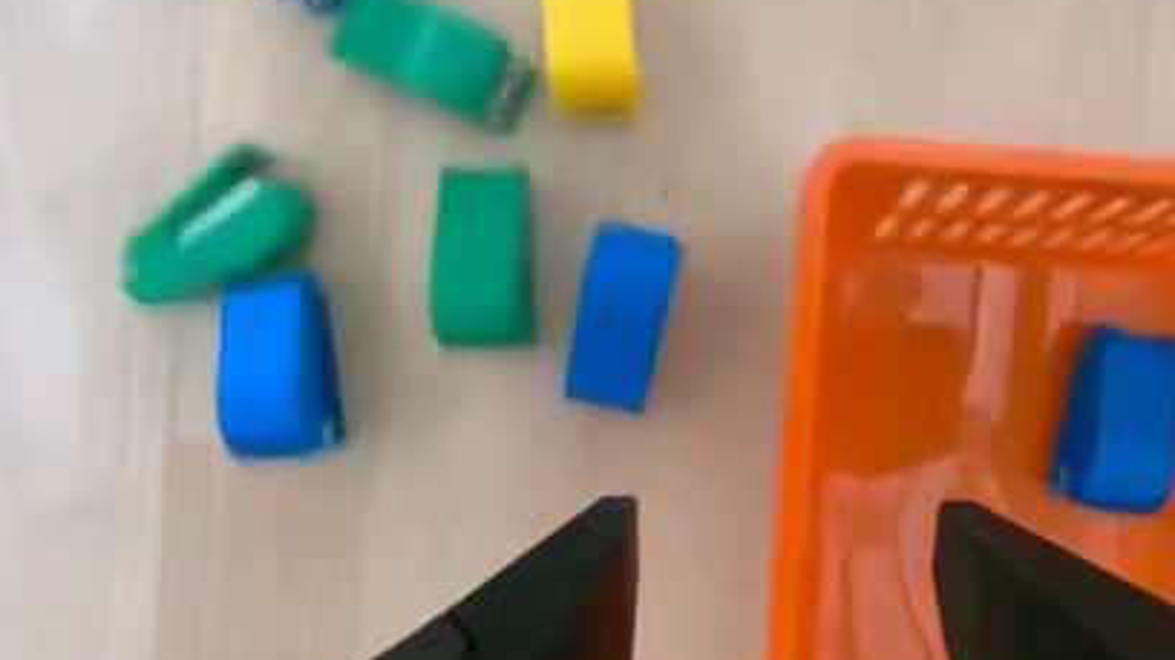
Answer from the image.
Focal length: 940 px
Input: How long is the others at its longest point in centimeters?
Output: 3.7
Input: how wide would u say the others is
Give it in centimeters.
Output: 2.0
